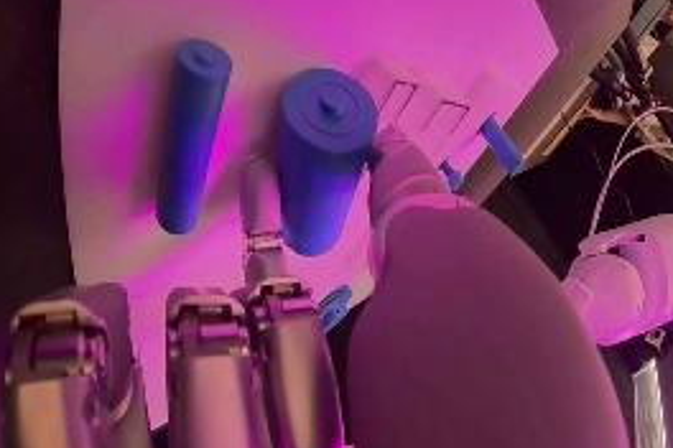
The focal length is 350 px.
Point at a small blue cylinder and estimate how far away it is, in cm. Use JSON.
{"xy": [200, 70], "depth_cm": 7.0}
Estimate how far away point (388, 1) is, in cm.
10.9
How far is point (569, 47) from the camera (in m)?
0.30
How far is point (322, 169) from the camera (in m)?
0.11
